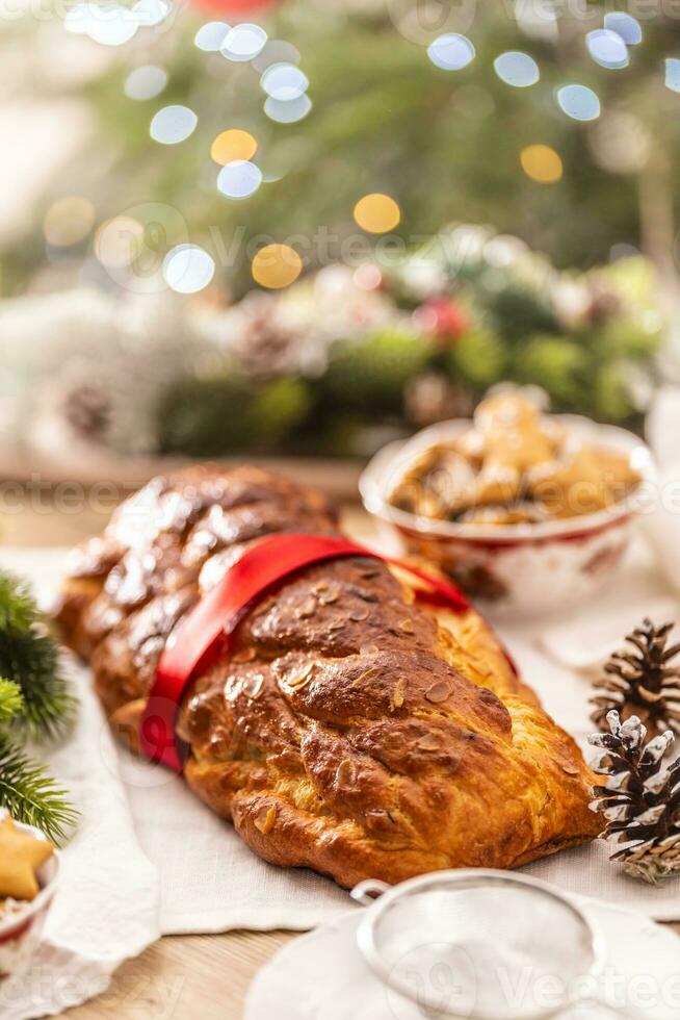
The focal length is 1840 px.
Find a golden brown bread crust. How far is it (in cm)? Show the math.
Location: (325, 695)
Edges: (93, 541), (567, 845)
Size in the image = sqrt((567 - 93)^2 + (845 - 541)^2) = 563 px
Physical size ≈ 25.0 cm
Depth = focal length * physical size / size in the image = 1840 * 25.0 / 563 = 81.7 cm
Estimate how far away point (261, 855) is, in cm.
81.1
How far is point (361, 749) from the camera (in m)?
0.782
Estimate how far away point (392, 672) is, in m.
0.799
